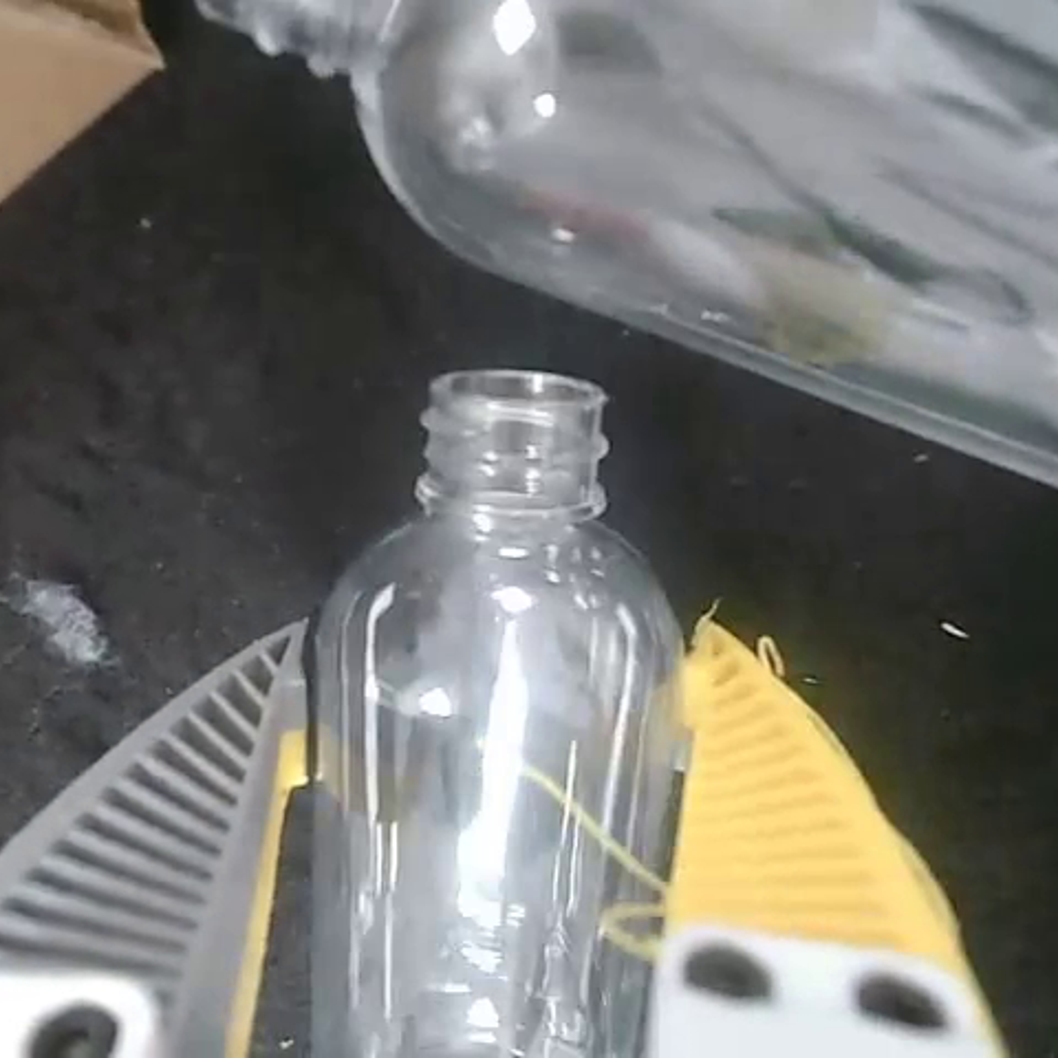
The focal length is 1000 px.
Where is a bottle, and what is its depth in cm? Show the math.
Location: (499, 649)
Edge pixels: (315, 713), (677, 716)
Size in pixels = √((677 − 315)² + (716 − 713)²) = 362 px
Actual size ≈ 4.2 cm
Distance = focal length × actual size / size in pixels = 1000 × 4.2 / 362 = 11.6 cm
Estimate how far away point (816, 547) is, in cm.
13.0
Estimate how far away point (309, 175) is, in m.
0.12
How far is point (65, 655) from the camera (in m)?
0.14
